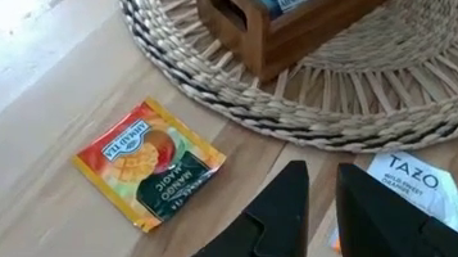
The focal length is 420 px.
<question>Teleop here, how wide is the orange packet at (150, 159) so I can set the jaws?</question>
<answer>roughly 0.065 meters</answer>
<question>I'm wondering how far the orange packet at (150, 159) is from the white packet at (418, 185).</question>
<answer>roughly 0.171 meters</answer>
